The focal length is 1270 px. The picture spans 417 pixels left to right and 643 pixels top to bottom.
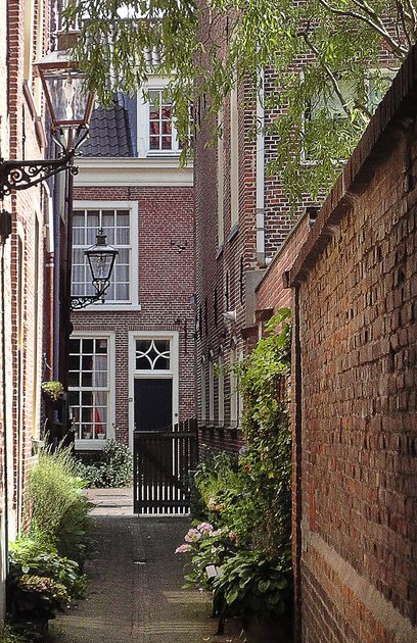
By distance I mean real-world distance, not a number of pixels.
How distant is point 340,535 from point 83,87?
231 inches

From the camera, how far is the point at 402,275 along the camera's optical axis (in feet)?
13.8

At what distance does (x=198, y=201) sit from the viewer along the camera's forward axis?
29.0 m

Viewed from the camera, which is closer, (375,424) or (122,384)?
(375,424)

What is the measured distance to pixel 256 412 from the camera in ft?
35.3

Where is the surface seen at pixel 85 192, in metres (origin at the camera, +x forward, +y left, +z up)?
(34.02, 3.31, 3.47)

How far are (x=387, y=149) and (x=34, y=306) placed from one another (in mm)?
10972

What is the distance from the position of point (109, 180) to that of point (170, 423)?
676cm

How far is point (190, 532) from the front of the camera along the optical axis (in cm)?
1234

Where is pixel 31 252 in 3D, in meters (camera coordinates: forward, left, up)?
(13.92, 1.95, 0.76)

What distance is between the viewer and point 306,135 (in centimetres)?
1300

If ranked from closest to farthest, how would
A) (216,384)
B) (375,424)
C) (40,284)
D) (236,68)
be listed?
(375,424) → (236,68) → (40,284) → (216,384)

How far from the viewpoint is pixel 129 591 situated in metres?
12.9

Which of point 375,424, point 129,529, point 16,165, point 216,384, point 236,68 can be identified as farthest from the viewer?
point 216,384

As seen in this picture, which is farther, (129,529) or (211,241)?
(211,241)

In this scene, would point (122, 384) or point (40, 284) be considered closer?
point (40, 284)

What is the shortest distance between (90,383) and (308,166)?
67.9 feet

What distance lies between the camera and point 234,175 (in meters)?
19.3

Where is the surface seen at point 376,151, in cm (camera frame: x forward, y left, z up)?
(451, -60, 61)

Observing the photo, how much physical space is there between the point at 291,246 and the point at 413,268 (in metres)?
7.29

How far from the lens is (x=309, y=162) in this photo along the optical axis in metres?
13.7

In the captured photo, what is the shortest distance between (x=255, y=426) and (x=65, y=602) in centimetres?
219

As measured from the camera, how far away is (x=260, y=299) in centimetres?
1552
